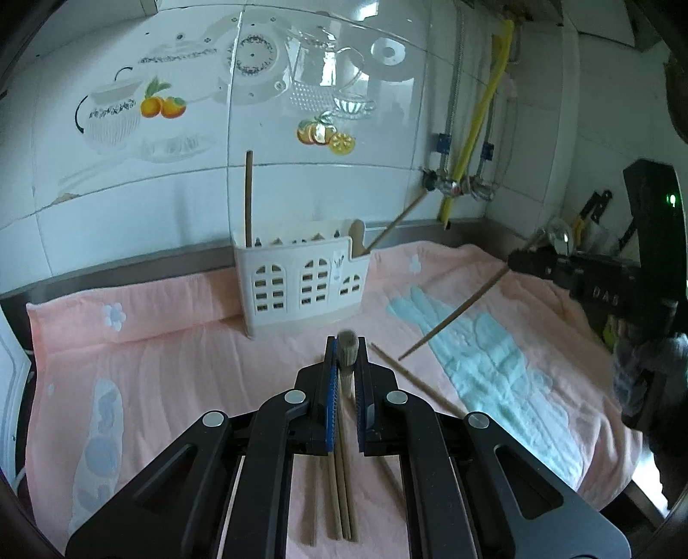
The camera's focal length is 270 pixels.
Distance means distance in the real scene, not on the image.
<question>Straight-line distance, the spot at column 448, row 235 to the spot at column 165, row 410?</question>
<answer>~24.8 inches</answer>
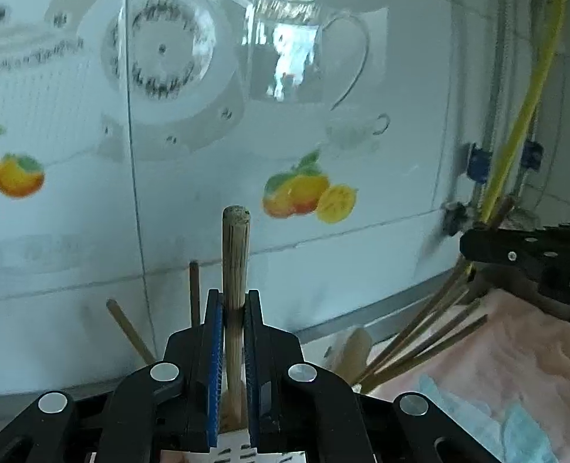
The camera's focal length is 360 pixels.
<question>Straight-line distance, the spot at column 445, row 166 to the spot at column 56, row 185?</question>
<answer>~15.6 inches</answer>
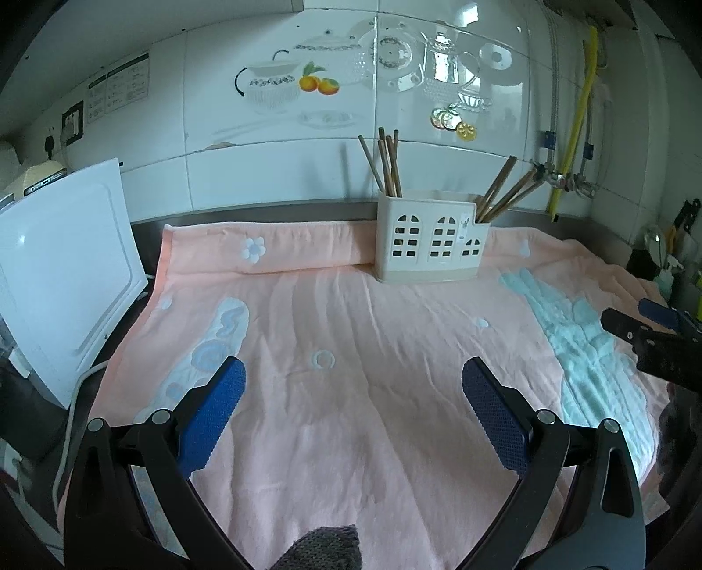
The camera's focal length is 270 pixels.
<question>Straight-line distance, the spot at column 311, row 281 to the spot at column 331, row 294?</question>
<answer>~1.9 inches</answer>
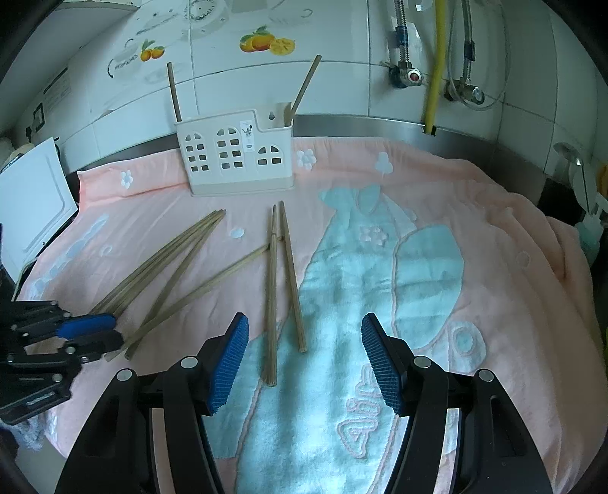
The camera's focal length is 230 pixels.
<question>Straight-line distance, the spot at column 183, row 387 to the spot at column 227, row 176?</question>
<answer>~14.0 inches</answer>
